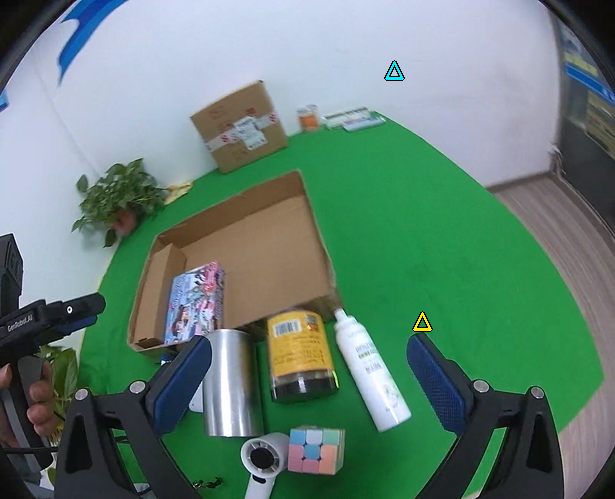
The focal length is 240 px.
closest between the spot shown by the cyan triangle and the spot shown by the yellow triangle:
The spot shown by the yellow triangle.
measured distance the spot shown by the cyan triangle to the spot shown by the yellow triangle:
116 centimetres.
